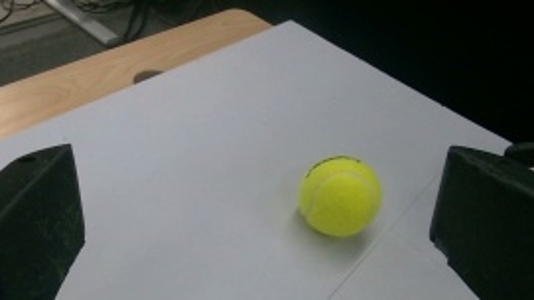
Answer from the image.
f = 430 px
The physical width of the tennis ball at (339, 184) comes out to 6.3cm.
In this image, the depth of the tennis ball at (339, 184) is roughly 32.7cm.
